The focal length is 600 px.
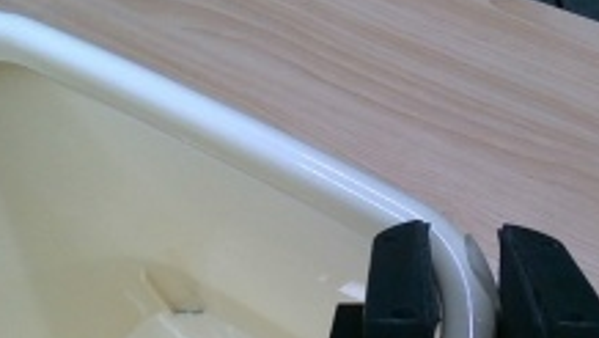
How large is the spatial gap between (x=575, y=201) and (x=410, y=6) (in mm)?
174

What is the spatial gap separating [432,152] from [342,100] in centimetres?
6.4

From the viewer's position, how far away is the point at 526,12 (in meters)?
0.370

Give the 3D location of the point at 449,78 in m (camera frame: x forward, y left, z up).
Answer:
(0.345, -0.088, 0.053)

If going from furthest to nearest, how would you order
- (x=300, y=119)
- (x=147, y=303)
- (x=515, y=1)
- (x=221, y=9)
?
(x=221, y=9) > (x=515, y=1) > (x=300, y=119) > (x=147, y=303)

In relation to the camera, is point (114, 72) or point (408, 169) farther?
point (408, 169)

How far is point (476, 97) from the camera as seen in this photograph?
13.11 inches

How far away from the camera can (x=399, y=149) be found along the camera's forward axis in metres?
0.319

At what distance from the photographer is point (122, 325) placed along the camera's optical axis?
267mm

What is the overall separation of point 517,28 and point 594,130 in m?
0.090

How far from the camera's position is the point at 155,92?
0.125 m

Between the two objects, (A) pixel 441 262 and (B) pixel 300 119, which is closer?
(A) pixel 441 262

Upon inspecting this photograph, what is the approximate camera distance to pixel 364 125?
334 millimetres

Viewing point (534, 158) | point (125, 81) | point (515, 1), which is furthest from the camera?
point (515, 1)

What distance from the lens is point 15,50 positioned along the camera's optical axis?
0.502 ft

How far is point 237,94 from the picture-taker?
0.364 m

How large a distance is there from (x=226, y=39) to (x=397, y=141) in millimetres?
136

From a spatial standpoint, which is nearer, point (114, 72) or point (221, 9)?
point (114, 72)

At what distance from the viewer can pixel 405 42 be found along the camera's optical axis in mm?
370

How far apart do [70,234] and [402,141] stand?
0.173m

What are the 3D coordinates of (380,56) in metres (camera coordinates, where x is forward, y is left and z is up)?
(0.365, -0.050, 0.067)

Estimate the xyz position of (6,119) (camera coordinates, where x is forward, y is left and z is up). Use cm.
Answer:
(18.3, 7.9, 1.3)

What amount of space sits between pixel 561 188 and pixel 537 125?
44 millimetres
